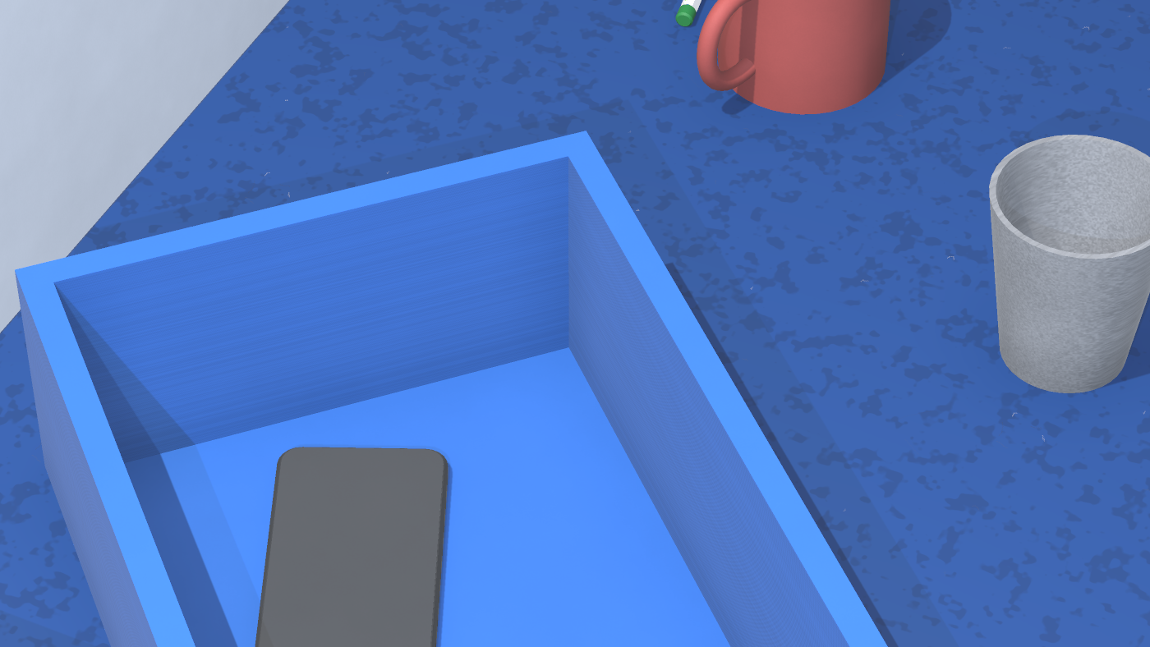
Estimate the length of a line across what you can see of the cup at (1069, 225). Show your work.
Physical span ≈ 11.8 cm
Opposite edges: (1069, 135), (1069, 392)
Span in pixels = 392 − 135 = 257 px
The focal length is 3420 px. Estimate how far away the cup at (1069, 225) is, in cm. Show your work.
Distance from the camera = focal length × physical span / span in pixels = 3420 × 11.8 / 257 = 157.0 cm
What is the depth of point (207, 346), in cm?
150.5
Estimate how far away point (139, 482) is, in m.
1.525
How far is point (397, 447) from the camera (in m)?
1.541
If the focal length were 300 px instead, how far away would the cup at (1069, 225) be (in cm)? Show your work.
Distance from the camera = focal length × physical span / span in pixels = 300 × 11.8 / 257 = 13.8 cm
